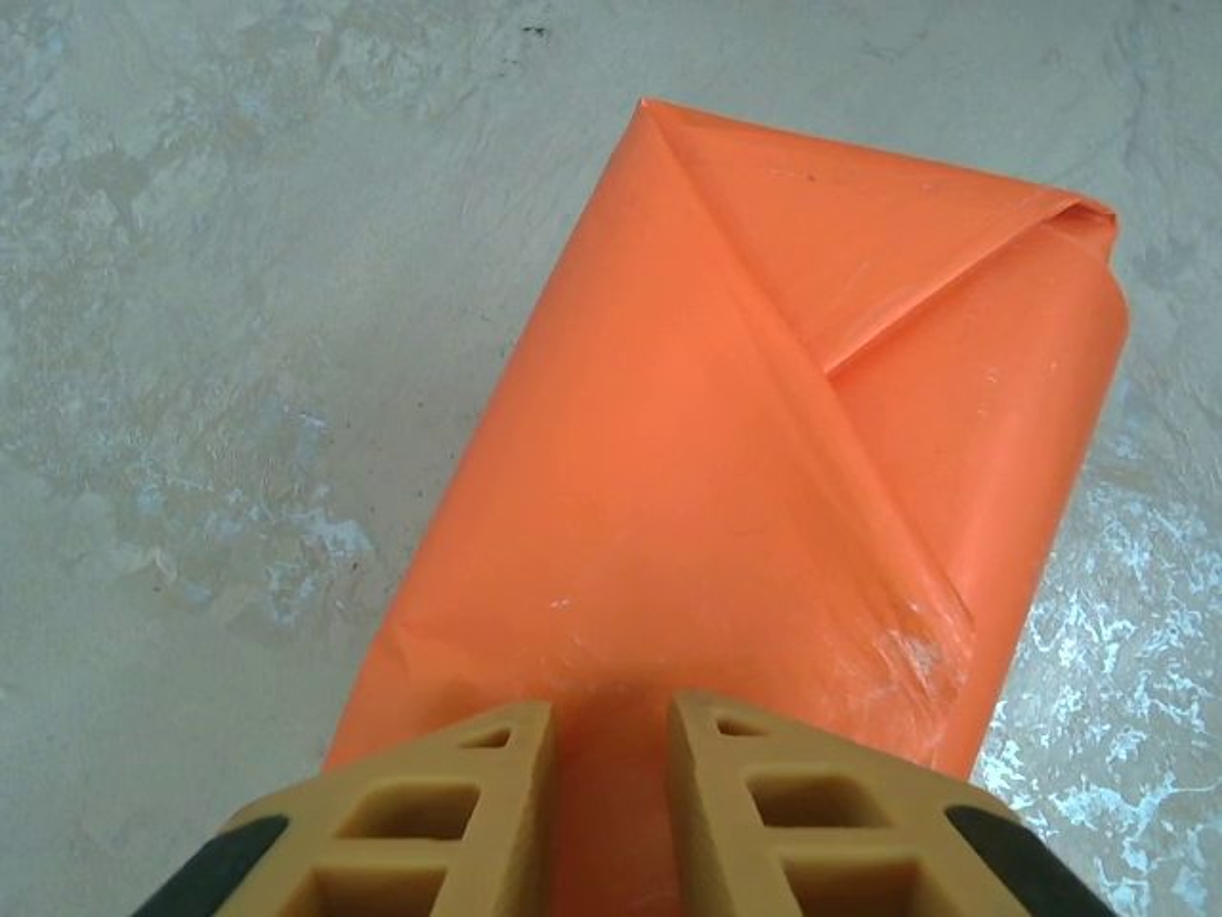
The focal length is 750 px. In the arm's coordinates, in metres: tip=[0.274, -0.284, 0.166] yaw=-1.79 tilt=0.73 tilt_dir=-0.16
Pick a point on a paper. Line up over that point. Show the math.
Paper: at (898, 247)
Spot straight below the gripper: (609, 725)
Offset right in the image ≈ 0.039 m
Offset up in the image ≈ 0.063 m
Image right, in the arm's axes = (cos(yaw), sin(yaw)) = (cos(-1.79), sin(-1.79)) = (-0.217, -0.976)
Image up, in the arm's axes = (-sin(yaw), cos(yaw)) = (0.976, -0.217)
Move = offset right × image right + offset up × image up = 0.039 × (-0.217, -0.976) + 0.063 × (0.976, -0.217) = (0.053, -0.052) m
Target = tip + move = (0.274, -0.284) + (0.053, -0.052) = (0.327, -0.336) m
Distance to move = √(0.053² + (-0.052)²) = 0.074 m
Lined up already (within 0.02 m)? 0.074 ≥ 0.02, so no
